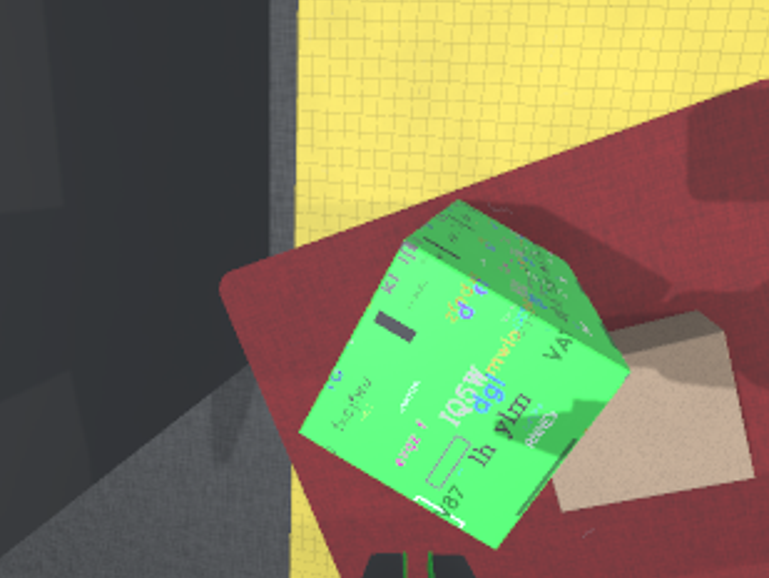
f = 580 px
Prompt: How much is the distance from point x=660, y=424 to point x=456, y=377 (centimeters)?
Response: 21.8

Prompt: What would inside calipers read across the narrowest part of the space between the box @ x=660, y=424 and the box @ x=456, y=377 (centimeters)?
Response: 0.9

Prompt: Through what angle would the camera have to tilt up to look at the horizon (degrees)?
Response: 73

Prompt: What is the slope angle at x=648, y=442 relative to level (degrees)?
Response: 0

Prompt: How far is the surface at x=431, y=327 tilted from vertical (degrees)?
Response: 90

